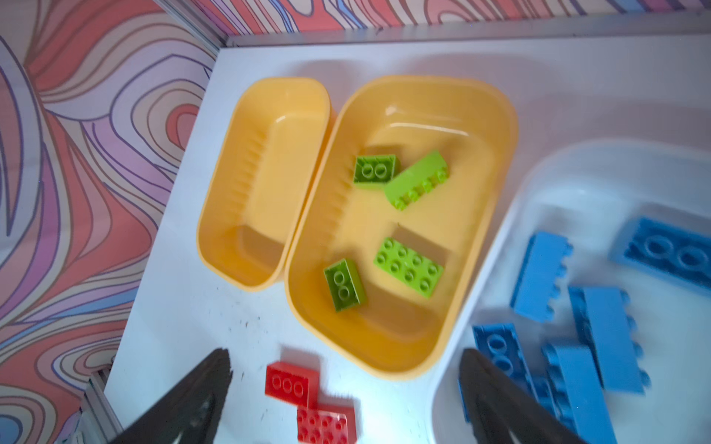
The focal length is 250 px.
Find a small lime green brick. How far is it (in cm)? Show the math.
Position in the image: (346, 290)
Edge pixels: (329, 289), (360, 279)
Apparent size = sqrt((360 - 329)^2 + (289 - 279)^2) = 33 px
Physical size: about 3.7 cm
Depth = focal length * physical size / apparent size = 250 * 3.7 / 33 = 28.0 cm
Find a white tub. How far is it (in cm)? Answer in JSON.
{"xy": [606, 181], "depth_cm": 19.0}
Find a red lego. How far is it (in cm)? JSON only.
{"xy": [292, 381], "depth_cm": 29.2}
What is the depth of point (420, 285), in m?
0.24
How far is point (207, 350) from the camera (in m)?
0.39
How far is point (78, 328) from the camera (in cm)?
50.3
